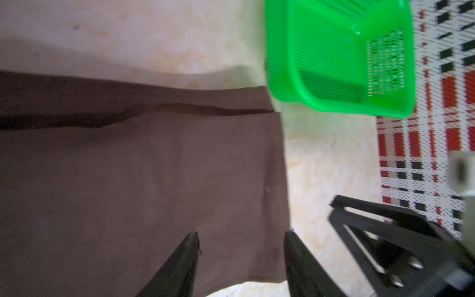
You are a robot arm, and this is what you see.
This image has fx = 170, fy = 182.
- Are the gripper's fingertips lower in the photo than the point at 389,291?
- No.
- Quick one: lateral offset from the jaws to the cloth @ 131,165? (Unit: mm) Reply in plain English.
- Centering the tool tip on the cloth @ 131,165 calls for a sideways translation of 122 mm left.
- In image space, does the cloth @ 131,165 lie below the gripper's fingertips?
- No.
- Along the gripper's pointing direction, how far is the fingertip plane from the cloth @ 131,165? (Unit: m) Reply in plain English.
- The approach depth from the fingertips to the cloth @ 131,165 is about 0.096 m.
